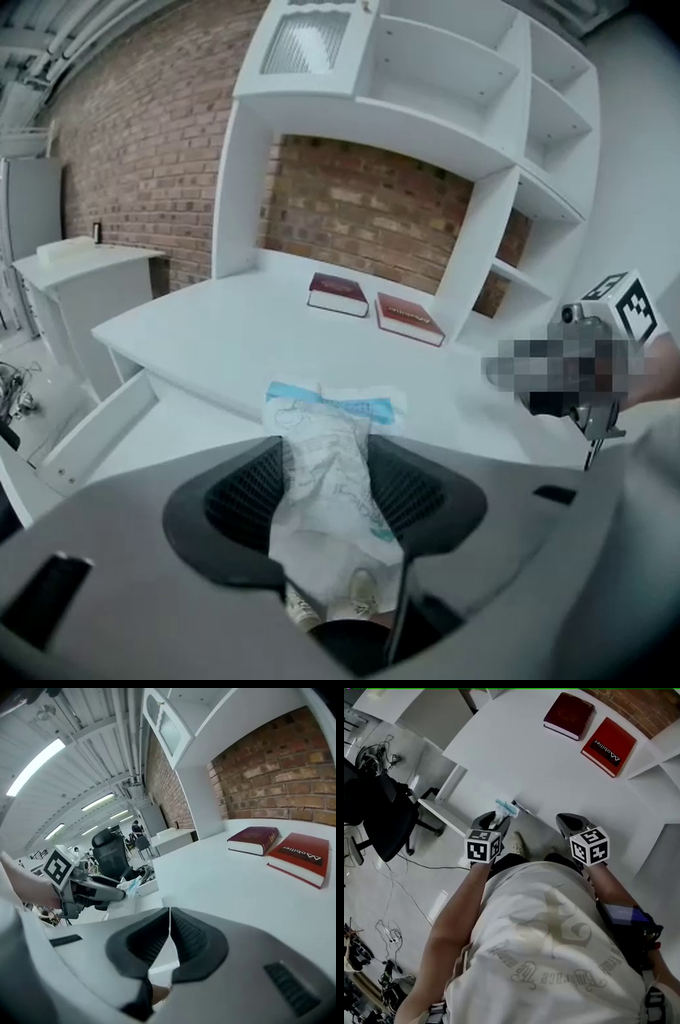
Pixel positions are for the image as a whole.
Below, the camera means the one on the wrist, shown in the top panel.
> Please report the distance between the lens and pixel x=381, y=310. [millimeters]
Roughly 512 millimeters
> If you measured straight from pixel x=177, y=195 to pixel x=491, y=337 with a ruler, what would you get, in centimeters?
Roughly 148.9 centimeters
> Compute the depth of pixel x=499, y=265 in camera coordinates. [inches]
Roughly 16.3 inches
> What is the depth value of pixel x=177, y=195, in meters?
Roughly 0.641 meters
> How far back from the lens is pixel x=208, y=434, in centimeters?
Roughly 32.7 centimeters
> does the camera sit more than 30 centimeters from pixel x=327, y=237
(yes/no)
Yes
